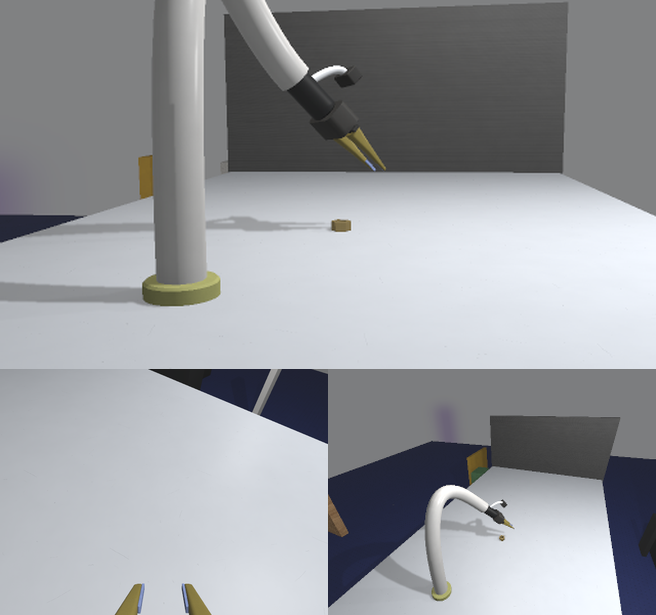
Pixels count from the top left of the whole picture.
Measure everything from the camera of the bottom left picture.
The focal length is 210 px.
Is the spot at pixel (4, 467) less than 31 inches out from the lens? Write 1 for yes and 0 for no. 1
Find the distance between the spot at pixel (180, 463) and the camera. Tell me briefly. Around 15.8 inches.
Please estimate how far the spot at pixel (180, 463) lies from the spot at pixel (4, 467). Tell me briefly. Around 12.0 inches, point to point.
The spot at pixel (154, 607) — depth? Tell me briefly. Maybe 9.3 inches.
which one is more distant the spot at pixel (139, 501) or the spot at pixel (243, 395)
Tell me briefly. The spot at pixel (243, 395), by depth.
